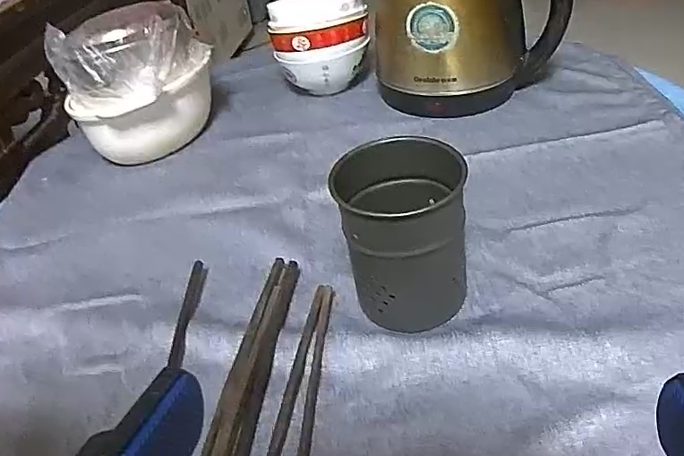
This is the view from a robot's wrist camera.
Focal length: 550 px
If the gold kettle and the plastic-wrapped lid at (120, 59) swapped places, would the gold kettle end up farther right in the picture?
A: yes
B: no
B
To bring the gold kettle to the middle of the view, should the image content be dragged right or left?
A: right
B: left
B
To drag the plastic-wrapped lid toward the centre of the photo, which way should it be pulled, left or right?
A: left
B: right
B
